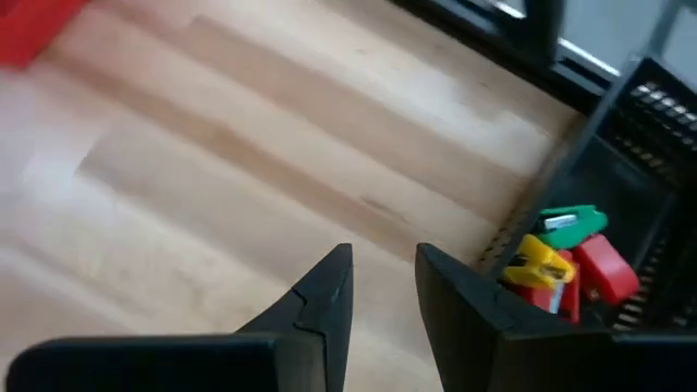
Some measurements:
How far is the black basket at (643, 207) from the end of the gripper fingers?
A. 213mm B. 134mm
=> A.
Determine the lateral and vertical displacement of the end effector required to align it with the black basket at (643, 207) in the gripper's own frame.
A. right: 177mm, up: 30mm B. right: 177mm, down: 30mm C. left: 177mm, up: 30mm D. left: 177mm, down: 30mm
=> B.
